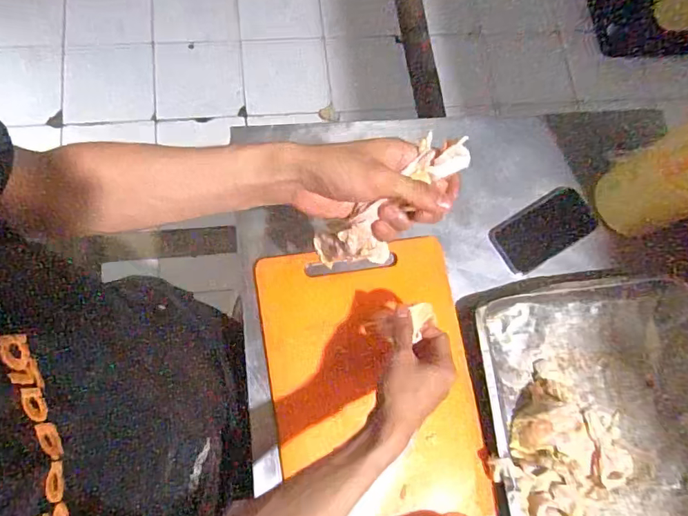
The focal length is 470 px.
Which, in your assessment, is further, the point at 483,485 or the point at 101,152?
the point at 483,485

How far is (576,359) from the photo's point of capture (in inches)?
24.99

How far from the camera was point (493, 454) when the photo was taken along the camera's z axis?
560 millimetres

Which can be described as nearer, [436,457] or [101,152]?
[101,152]

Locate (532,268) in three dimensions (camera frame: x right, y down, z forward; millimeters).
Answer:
(252, 15, 656)

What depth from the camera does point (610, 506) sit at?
0.587 metres

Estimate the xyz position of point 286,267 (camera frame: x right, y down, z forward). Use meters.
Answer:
(-0.076, 0.013, 0.603)

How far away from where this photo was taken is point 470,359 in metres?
0.594

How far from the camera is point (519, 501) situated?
1.837 feet

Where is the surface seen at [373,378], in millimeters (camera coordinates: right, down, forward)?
(35, 147, 573)

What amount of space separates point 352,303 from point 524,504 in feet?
1.019

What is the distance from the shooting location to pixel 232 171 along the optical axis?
1.267 ft

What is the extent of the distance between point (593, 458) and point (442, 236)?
325mm

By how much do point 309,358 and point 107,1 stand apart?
166.4cm

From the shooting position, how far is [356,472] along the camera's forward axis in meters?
0.397

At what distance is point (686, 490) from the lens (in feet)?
1.954

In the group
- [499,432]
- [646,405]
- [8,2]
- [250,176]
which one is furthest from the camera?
[8,2]

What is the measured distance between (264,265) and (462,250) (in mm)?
270

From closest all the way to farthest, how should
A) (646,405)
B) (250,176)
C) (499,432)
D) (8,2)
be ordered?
(250,176) < (499,432) < (646,405) < (8,2)

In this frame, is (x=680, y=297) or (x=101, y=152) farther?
(x=680, y=297)

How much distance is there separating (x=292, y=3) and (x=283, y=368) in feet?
4.901

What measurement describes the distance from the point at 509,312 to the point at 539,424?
0.454 feet

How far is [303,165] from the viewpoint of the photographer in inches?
14.93
